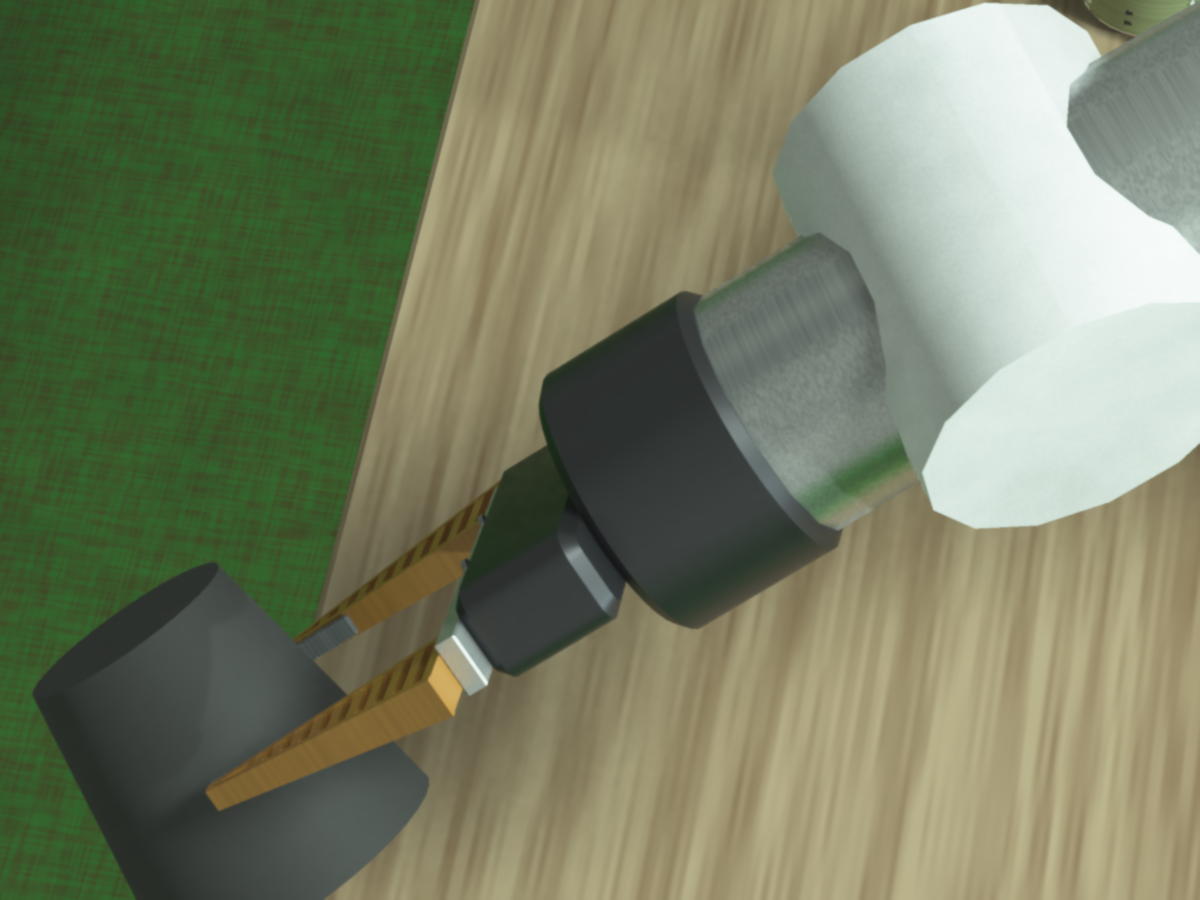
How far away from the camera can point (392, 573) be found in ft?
3.470

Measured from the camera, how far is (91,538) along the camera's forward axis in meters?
2.315

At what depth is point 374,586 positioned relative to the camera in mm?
1048

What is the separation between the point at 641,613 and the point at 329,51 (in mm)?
1359

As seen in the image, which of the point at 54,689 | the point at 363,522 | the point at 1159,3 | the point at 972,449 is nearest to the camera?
the point at 972,449

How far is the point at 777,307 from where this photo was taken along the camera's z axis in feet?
3.090

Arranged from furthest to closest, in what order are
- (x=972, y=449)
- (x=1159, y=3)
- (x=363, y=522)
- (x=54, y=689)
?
(x=1159, y=3) → (x=363, y=522) → (x=54, y=689) → (x=972, y=449)

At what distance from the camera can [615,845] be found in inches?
45.53

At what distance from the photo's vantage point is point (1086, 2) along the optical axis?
131.8cm

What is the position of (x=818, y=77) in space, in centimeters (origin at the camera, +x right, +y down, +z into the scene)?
(7.3, -12.4, 131.0)

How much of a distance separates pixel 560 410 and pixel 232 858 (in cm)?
14.0

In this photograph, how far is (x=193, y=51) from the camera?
8.240 feet

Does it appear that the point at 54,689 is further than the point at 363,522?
No

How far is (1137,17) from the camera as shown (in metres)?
1.305

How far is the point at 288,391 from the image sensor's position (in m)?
2.370

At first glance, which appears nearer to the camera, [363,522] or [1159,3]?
[363,522]

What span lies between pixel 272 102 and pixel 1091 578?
135.8 cm

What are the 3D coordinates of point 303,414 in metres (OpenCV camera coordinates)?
(-0.178, -0.021, 2.360)

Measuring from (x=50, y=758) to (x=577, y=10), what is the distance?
101.1cm

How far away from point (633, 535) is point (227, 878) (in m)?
0.138

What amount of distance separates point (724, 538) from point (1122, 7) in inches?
16.56

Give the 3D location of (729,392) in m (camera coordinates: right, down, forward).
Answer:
(0.031, -0.014, 0.940)
